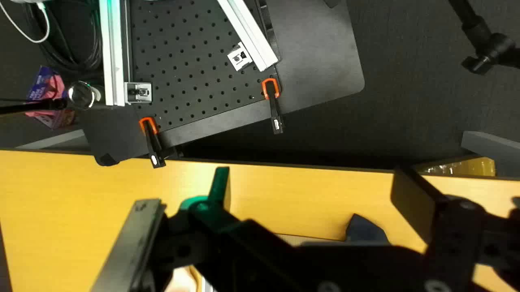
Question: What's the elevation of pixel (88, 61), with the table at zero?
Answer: 104 millimeters

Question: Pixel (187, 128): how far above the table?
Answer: 91 millimeters

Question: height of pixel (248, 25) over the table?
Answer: 112 millimeters

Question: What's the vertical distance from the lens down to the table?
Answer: 630 millimeters

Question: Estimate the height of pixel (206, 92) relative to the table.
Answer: 94 millimeters

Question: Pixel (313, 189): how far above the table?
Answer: 0 millimeters

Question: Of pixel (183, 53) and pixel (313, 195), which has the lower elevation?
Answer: pixel (313, 195)

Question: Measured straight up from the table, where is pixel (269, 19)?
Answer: 96 millimeters

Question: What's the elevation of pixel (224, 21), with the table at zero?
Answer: 96 millimeters

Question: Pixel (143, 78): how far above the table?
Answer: 92 millimeters

